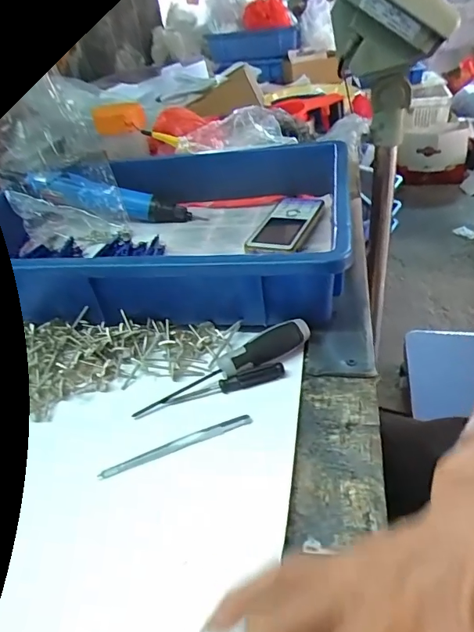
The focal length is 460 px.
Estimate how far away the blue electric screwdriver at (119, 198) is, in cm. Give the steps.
Edge pixels: (27, 176), (189, 221)
Actual size parallel to the image plane ≈ 21.8 cm
Apparent size = √((189 - 27)² + (221 - 176)²) = 168 px
Distance from the camera = focal length · actual size / apparent size = 460 · 21.8 / 168 = 59.7 cm
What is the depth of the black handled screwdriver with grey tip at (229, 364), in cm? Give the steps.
Edge pixels: (133, 417), (303, 320)
Actual size parallel to the image plane ≈ 15.0 cm
Apparent size = √((303 - 133)² + (417 - 320)²) = 196 px
Distance from the camera = focal length · actual size / apparent size = 460 · 15.0 / 196 = 35.2 cm
